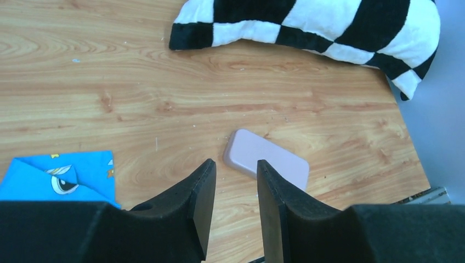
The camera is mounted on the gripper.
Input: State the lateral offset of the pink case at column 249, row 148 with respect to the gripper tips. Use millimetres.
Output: 19 mm right.
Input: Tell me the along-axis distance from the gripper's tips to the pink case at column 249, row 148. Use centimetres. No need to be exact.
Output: 16 cm.
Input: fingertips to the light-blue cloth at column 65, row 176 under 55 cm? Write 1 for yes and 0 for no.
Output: 1
